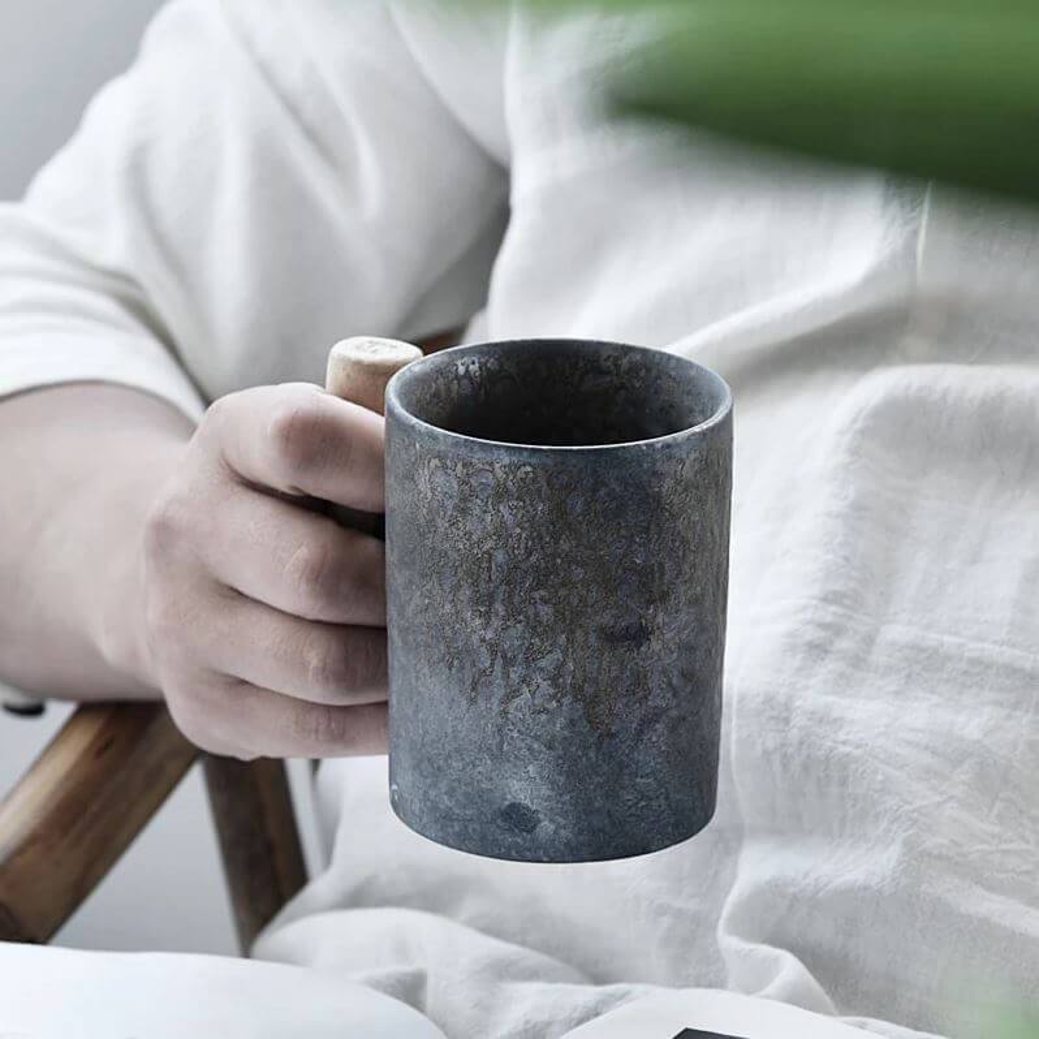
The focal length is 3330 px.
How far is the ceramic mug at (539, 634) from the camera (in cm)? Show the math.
Endpoints: (559, 339), (559, 864)
Real size ≈ 12.1 cm
Apparent size = 864 − 339 = 525 px
Distance = focal length × real size ÷ apparent size = 3330 × 12.1 ÷ 525 = 76.7 cm
